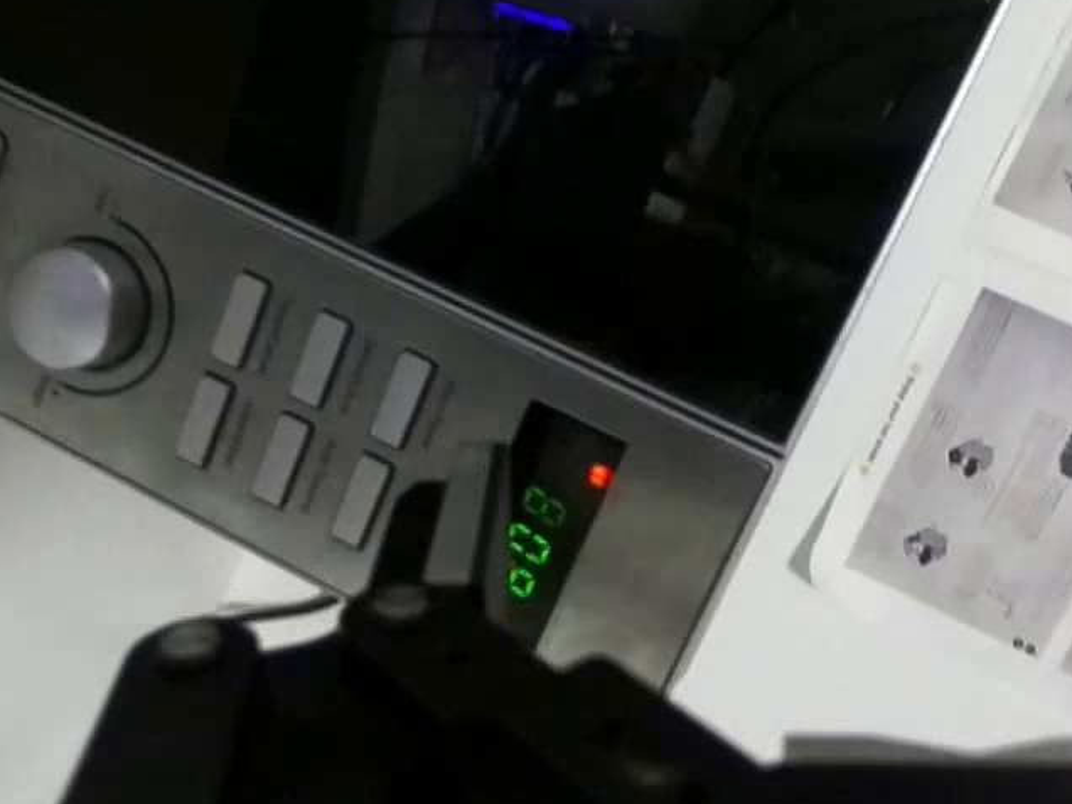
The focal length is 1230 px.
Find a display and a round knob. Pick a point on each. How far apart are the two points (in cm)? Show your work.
Display: at (565, 455), depth: about 26.8 cm
Round knob: at (78, 295), depth: about 28.5 cm
Difference in the image plane: about 11.8 cm
Depth difference = 28.5 - 26.8 = 1.7 cm
Distance = sqrt(difference in the image plane^2 + depth difference^2) = sqrt(11.8^2 + 1.7^2) = 11.9 cm
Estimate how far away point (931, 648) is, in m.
0.67
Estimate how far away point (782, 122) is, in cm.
24.6
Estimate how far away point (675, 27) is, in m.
0.25
